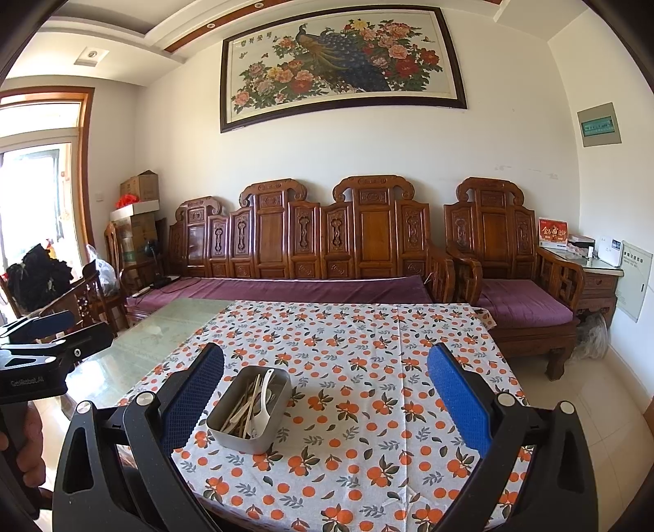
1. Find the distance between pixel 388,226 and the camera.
1.51 metres
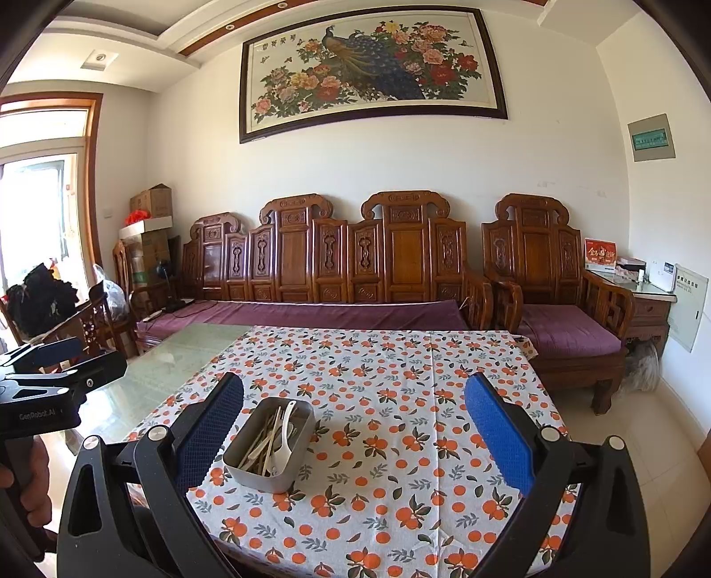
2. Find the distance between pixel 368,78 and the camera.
1.31 metres
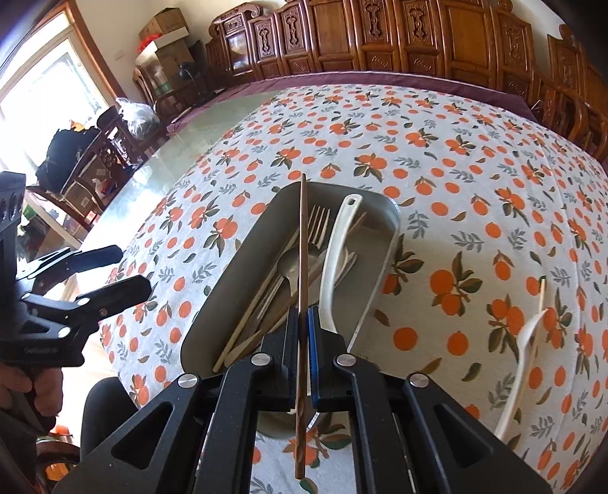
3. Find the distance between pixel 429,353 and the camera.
0.16 metres
